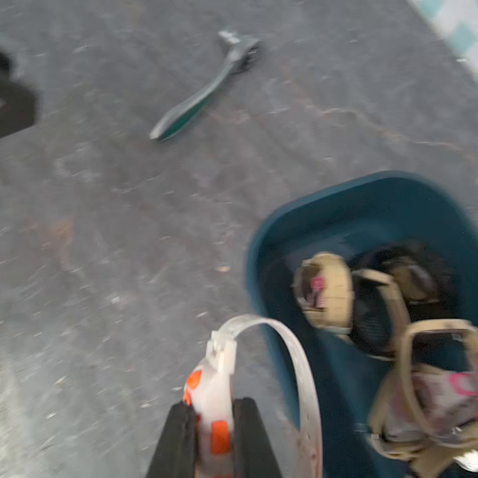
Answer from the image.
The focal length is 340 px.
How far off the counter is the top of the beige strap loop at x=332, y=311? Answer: 55 millimeters
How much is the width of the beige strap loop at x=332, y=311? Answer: 43 millimeters
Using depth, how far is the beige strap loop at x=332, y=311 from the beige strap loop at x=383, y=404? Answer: 78 millimeters
